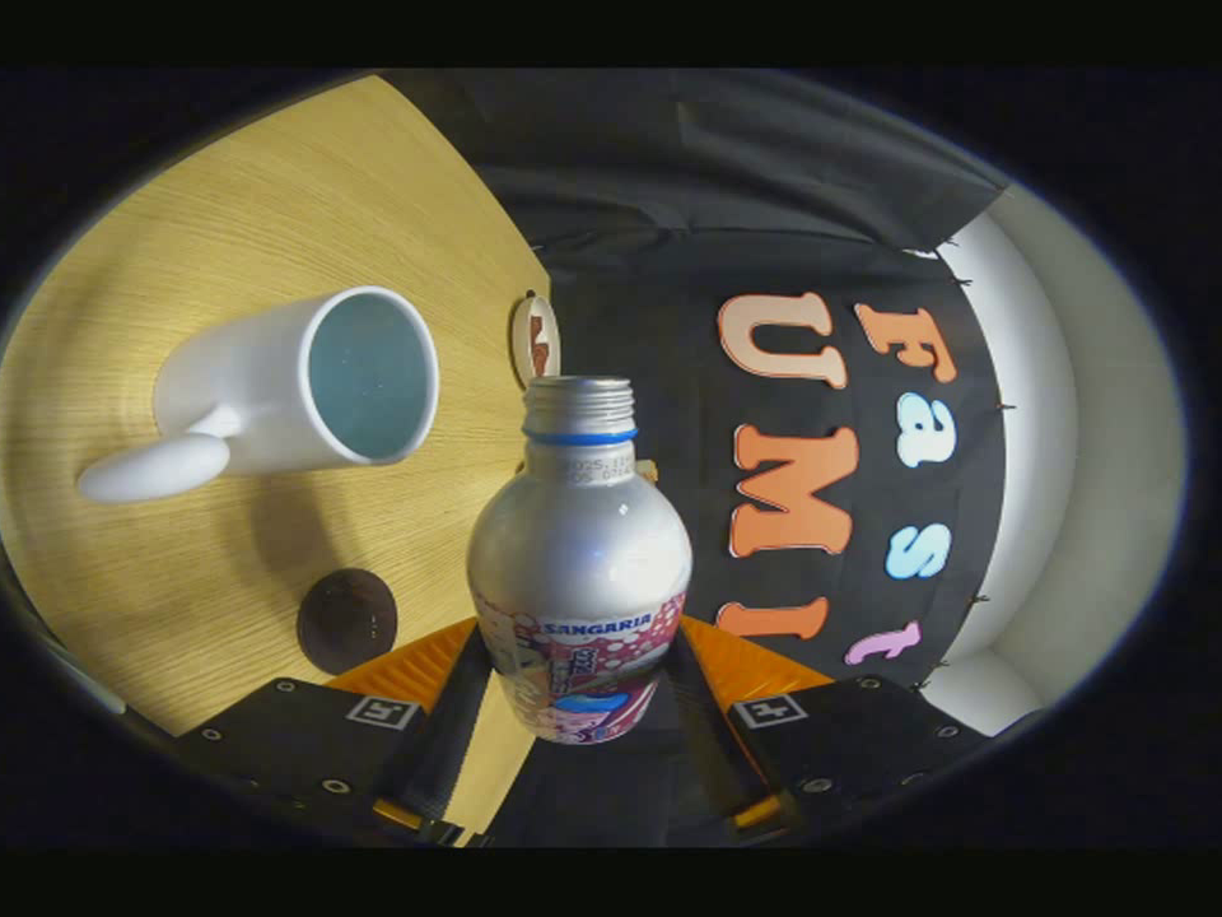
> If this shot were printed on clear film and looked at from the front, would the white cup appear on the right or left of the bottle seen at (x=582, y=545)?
left
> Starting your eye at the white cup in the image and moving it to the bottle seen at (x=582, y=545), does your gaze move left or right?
right
